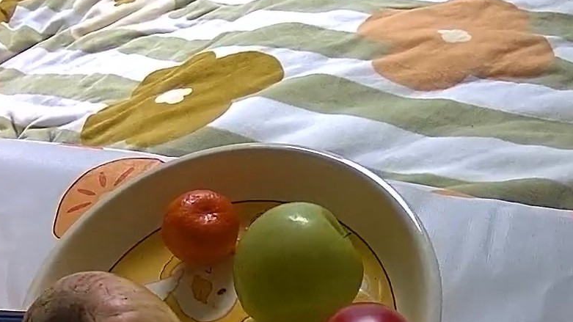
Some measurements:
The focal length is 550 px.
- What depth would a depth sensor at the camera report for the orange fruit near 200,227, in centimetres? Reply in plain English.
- The depth of the orange fruit near 200,227 is 25.5 cm.
